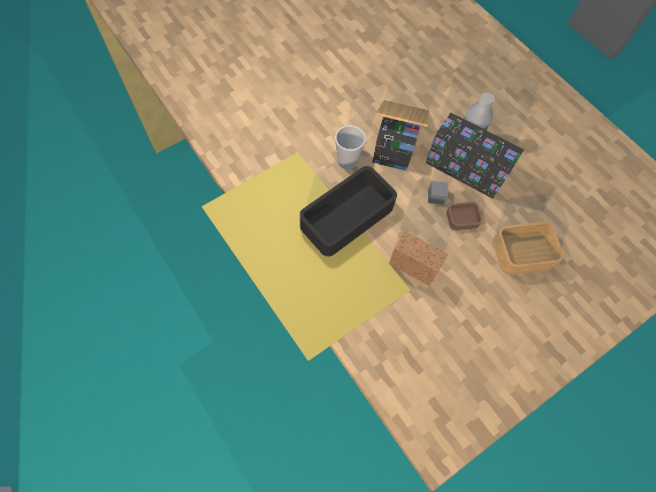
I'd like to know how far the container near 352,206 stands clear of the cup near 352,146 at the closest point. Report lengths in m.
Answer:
0.032 m.
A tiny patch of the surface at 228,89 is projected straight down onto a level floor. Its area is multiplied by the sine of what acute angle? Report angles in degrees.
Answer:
90 degrees.
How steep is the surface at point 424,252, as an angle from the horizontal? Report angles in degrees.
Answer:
0 degrees.
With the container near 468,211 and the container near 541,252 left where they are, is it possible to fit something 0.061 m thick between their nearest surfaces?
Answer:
No.
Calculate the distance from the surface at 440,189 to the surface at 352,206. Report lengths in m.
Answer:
0.199 m.
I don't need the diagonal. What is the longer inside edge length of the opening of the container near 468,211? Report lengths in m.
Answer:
0.061 m.
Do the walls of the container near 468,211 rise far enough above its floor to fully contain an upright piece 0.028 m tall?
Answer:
No.
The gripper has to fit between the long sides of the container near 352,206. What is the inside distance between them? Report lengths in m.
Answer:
0.090 m.
